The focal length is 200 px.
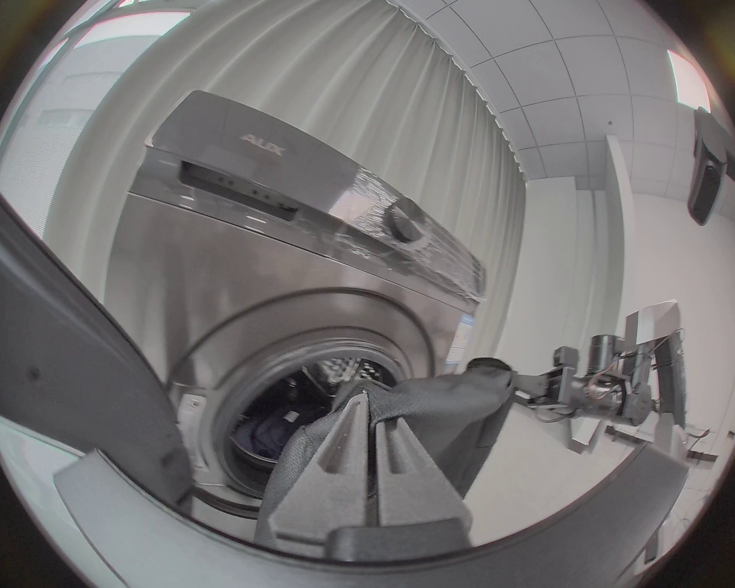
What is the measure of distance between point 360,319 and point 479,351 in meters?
2.00

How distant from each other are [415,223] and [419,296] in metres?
0.11

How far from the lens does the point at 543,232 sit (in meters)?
1.92

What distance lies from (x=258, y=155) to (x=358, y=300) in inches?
7.46

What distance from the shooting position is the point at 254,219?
6.20 inches

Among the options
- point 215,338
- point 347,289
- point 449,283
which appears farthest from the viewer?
point 449,283

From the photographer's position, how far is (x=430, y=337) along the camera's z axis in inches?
12.96

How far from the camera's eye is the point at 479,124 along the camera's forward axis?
126.5cm

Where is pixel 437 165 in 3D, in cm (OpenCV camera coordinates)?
(41.7, -75.5, 101.0)

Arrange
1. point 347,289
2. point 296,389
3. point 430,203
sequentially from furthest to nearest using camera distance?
point 430,203 > point 296,389 > point 347,289

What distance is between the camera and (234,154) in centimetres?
12.9

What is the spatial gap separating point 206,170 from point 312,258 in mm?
128

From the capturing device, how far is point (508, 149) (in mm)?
1702

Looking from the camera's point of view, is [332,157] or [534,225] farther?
[534,225]

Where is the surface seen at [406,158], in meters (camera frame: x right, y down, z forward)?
(0.199, -0.682, 0.870)

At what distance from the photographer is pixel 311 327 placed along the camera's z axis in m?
0.22

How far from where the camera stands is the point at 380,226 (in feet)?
0.74

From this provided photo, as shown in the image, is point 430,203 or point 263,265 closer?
point 263,265

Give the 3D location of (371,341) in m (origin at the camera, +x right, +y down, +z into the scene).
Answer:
(0.006, 0.067, 0.273)

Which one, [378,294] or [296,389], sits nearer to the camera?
[378,294]

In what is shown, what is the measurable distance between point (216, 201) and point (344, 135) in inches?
30.75

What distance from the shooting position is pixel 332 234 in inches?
7.82

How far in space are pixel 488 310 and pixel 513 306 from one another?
2.156 feet
